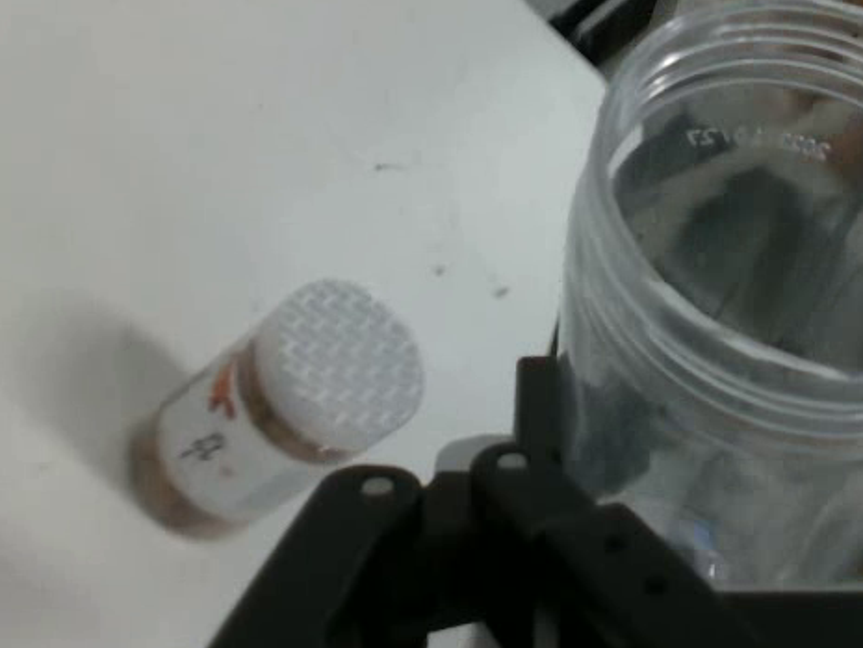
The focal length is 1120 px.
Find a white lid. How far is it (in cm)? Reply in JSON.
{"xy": [336, 361], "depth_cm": 41.0}
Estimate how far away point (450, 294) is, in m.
0.648
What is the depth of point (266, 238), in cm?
57.2
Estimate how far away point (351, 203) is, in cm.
62.7
